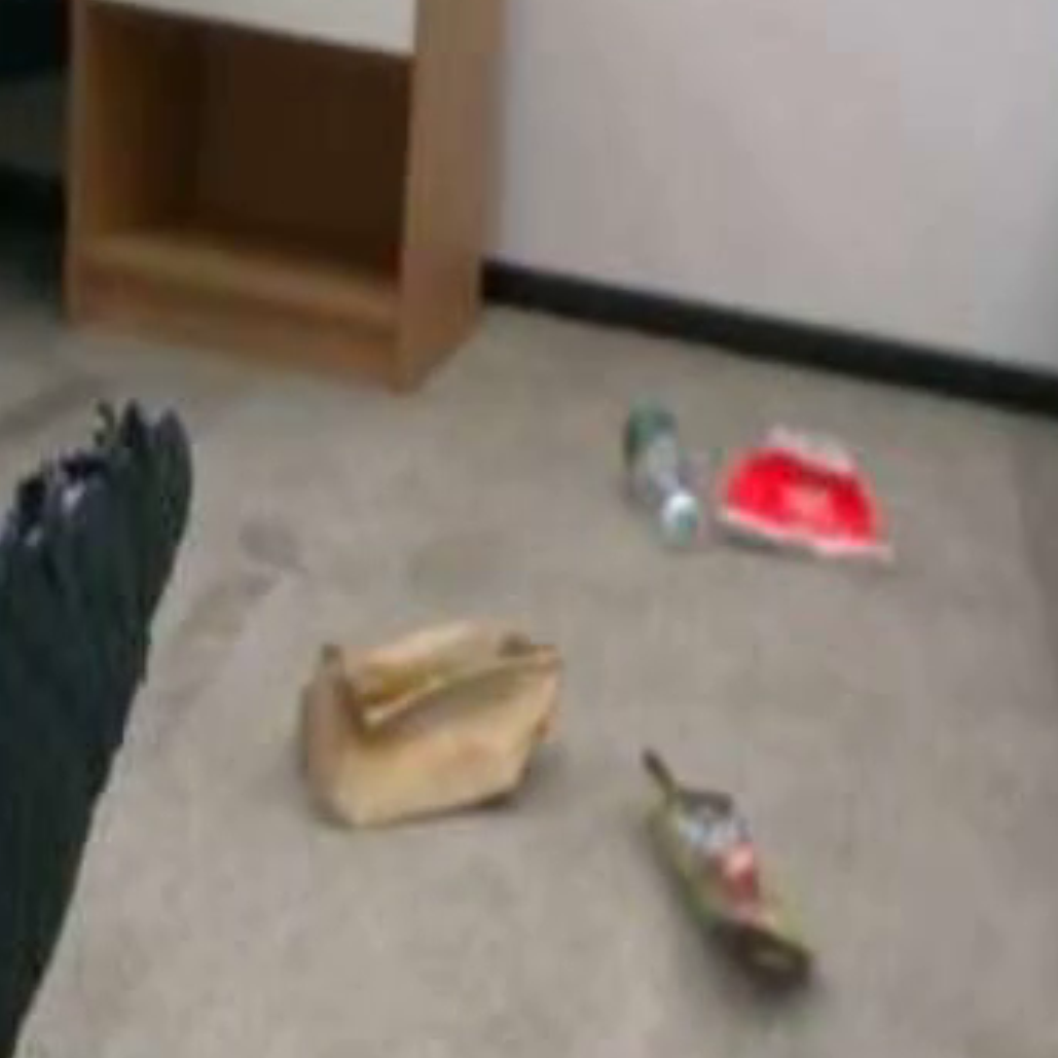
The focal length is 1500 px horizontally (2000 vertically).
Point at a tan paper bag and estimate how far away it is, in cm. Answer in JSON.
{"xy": [436, 717], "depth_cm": 96.6}
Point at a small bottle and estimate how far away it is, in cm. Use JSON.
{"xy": [658, 473], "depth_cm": 142.5}
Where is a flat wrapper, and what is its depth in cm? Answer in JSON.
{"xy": [723, 865], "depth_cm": 92.7}
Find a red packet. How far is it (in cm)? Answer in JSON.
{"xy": [803, 495], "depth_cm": 143.0}
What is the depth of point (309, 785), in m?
0.949
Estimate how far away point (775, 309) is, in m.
1.963
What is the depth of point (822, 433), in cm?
173.7
